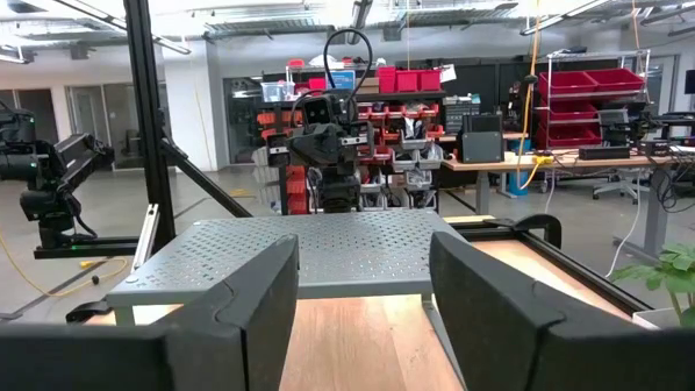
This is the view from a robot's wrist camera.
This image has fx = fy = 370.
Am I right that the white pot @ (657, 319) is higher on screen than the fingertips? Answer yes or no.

No.

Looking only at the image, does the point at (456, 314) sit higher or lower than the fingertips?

Lower.

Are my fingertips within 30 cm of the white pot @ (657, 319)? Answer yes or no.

No.

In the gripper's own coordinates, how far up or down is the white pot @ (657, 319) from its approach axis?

Down by 17.7 cm.

